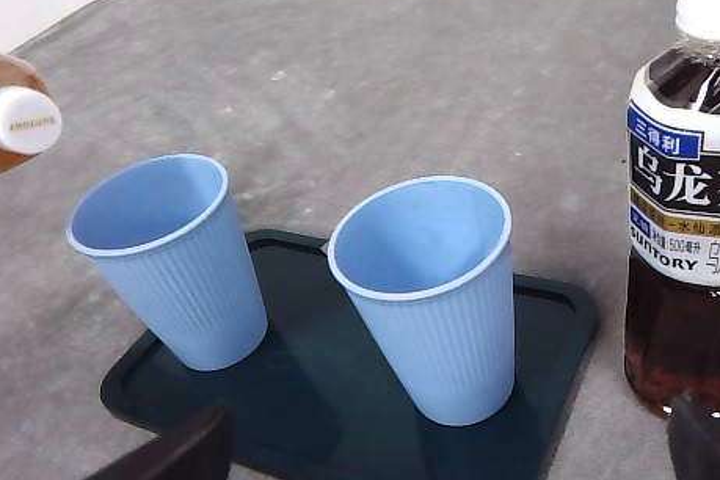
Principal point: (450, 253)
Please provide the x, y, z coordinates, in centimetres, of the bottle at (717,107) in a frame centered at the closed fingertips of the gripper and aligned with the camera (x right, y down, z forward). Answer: [8.2, -7.5, 9.8]
